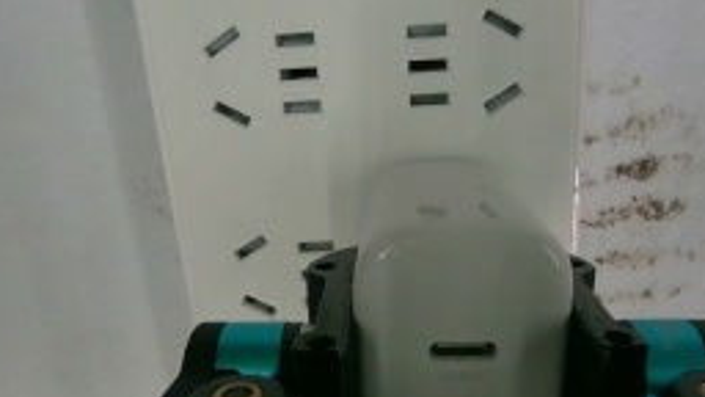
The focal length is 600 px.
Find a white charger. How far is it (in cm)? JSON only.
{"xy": [461, 274], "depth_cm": 8.0}
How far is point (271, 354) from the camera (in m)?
0.085
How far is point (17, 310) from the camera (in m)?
0.171
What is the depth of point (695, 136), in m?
0.145
